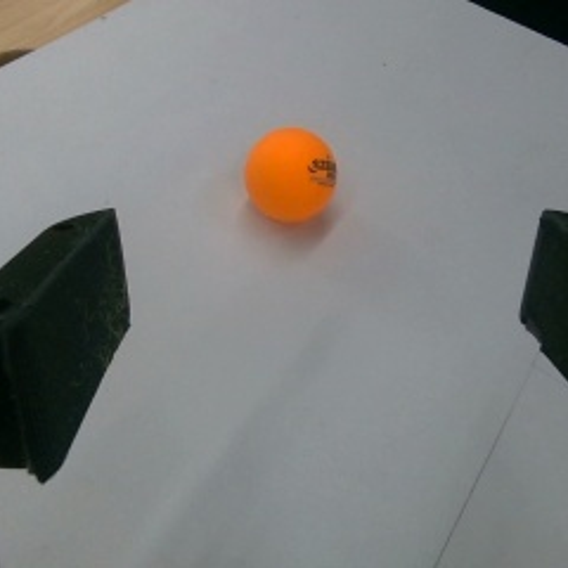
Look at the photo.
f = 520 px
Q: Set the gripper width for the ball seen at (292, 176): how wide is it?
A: approximately 3.8 cm
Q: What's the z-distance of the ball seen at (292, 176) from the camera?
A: approximately 20.4 cm
